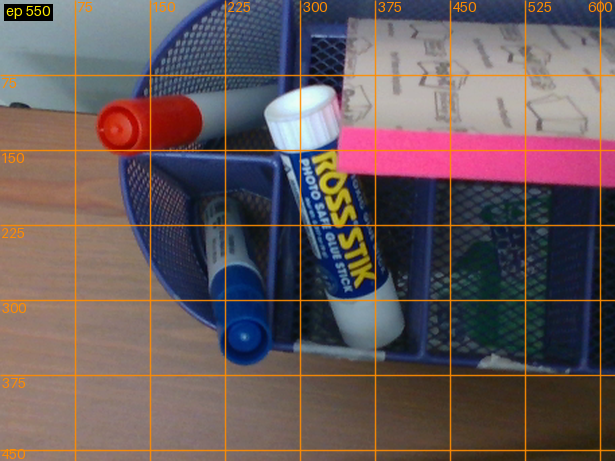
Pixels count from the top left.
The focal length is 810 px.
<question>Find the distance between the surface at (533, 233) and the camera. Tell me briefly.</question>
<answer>Somewhere near 0.295 m.</answer>
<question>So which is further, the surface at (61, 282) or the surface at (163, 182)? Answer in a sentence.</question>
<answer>My answer is the surface at (61, 282).</answer>
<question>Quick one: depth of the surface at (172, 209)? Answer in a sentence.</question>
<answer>It's about 0.296 m away.</answer>
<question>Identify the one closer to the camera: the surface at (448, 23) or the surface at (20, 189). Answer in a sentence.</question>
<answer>That's the surface at (448, 23).</answer>
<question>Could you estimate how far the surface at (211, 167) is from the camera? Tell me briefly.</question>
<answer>Estimated at 0.255 m.</answer>
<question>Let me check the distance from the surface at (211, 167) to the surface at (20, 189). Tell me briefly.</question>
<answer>Close to 0.128 m.</answer>
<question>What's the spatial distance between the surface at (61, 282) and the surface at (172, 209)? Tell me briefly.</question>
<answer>Somewhere around 0.078 m.</answer>
